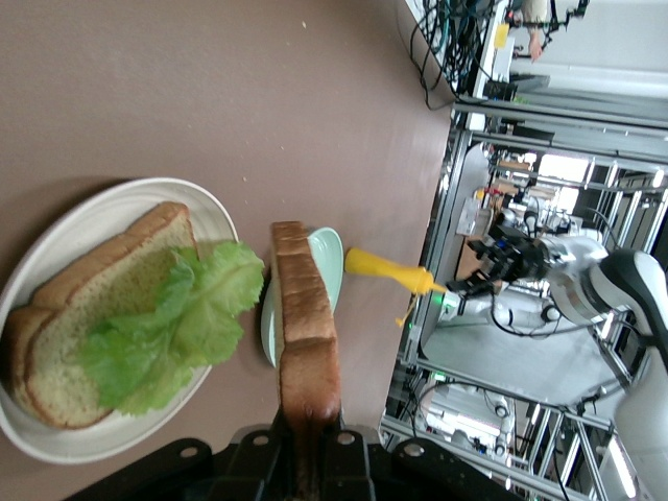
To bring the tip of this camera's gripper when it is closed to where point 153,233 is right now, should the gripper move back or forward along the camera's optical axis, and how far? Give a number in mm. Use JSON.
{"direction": "forward", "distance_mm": 124}

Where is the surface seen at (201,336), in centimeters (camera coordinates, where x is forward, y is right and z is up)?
(32.1, -10.8, -6.5)

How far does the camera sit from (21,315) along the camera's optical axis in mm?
224

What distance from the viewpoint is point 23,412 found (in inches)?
9.47

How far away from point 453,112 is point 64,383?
138.2 centimetres

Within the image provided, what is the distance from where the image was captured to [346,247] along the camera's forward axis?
72.0 cm

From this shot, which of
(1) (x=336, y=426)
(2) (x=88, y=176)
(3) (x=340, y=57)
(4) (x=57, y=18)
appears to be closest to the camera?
(1) (x=336, y=426)

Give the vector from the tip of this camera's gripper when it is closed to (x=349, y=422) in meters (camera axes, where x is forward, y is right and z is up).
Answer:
(0.928, 0.042, -0.391)

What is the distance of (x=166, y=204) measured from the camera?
0.300 metres

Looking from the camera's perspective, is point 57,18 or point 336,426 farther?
point 57,18

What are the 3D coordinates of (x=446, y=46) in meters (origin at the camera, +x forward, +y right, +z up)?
(1.008, 0.273, 0.524)

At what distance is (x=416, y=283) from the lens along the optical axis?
26.58 inches

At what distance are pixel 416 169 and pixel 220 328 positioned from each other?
34.87 inches

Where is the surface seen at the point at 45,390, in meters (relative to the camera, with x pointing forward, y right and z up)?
(0.240, -0.175, -0.081)

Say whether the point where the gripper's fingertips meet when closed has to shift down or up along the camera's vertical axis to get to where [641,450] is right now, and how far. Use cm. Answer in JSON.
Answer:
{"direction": "down", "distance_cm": 19.1}

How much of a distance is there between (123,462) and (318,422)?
311 millimetres

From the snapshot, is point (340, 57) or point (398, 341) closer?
point (340, 57)

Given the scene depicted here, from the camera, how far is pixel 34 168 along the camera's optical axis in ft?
0.722

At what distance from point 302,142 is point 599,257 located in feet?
1.714

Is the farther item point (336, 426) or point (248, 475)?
point (336, 426)

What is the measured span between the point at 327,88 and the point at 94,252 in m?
0.356

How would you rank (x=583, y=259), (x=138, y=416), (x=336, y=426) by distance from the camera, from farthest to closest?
1. (x=583, y=259)
2. (x=138, y=416)
3. (x=336, y=426)

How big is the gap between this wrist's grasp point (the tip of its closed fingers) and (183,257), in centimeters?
19.2

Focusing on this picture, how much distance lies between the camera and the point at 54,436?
10.22 inches

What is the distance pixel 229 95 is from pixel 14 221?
0.194 meters

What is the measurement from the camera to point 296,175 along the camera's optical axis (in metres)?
0.493

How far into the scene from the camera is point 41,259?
8.98 inches
